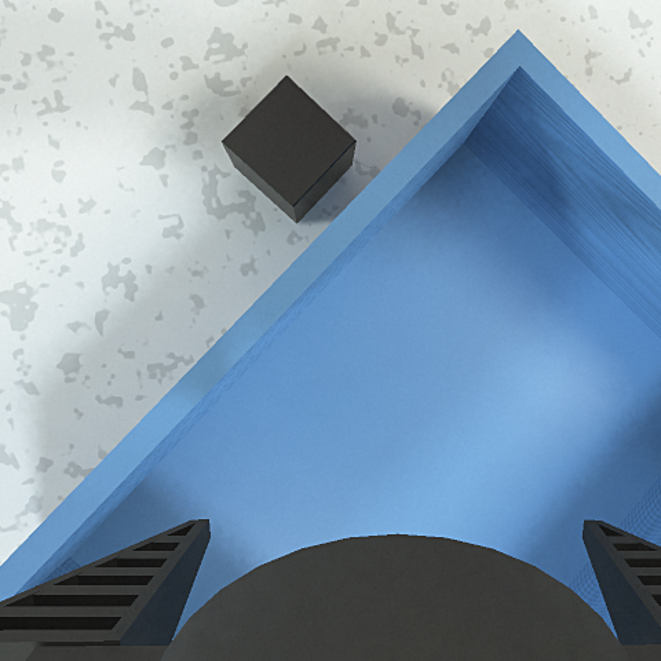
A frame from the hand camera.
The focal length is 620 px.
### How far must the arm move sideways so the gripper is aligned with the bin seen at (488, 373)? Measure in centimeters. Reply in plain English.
To be in line with the bin, the fingertips should slide 3.7 cm right.

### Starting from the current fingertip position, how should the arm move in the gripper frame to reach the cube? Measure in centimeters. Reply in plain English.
Your fingertips get to the cube if you move the hand 3.7 cm left, 8.4 cm up and 10.3 cm forward.

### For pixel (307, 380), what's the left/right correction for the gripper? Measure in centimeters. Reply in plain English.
The left/right displacement of pixel (307, 380) relative to the tool tip is 3.6 cm left.

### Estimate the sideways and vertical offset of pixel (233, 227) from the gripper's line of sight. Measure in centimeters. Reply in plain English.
Before approaching pixel (233, 227), the arm must first move 6.5 cm left and 5.4 cm up.

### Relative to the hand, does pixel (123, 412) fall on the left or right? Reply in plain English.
The lateral correction needed for pixel (123, 412) is to the left.

